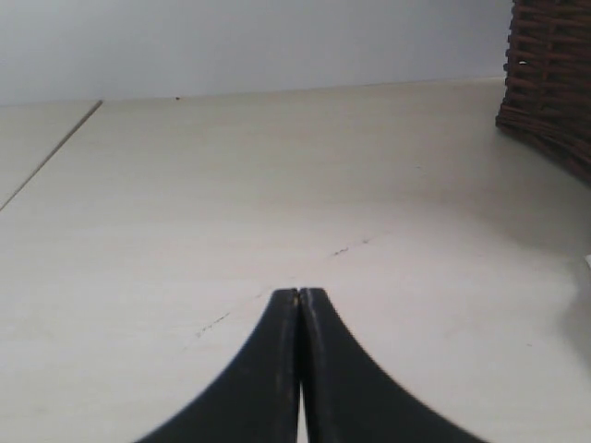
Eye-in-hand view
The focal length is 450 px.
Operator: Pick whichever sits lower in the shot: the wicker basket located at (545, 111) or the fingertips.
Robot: In the shot, the fingertips appear lower than the wicker basket located at (545, 111).
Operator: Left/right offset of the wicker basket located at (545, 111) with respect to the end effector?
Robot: It's 240 mm to the right.
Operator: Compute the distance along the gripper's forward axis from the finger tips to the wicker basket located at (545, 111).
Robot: 344 mm or so.
